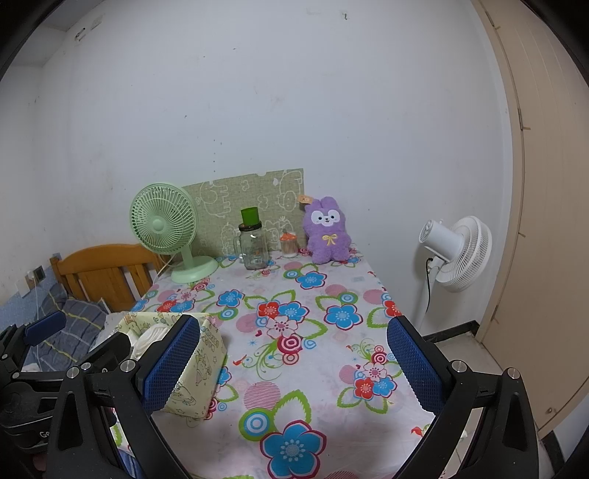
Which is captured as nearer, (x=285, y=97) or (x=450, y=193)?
(x=285, y=97)

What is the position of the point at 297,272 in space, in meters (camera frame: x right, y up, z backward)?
(0.013, -0.058, -0.648)

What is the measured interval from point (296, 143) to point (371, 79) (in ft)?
1.230

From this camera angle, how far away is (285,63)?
0.565m

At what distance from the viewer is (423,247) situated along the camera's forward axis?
83.8cm

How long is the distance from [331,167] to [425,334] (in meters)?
1.040

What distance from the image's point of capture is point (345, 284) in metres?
0.565

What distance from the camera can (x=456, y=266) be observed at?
616mm

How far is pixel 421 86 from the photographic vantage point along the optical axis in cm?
57.9

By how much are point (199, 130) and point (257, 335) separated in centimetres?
67.2

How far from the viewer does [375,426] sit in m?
0.221

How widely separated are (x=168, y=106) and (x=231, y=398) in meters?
0.882

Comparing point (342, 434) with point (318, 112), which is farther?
point (318, 112)

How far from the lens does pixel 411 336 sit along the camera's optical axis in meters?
0.088

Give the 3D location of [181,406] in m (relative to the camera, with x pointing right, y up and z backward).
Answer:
(-0.155, -0.215, -0.234)

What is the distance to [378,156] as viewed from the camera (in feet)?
2.298

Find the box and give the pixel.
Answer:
(195, 383)

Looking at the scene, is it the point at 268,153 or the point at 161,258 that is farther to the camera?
the point at 161,258
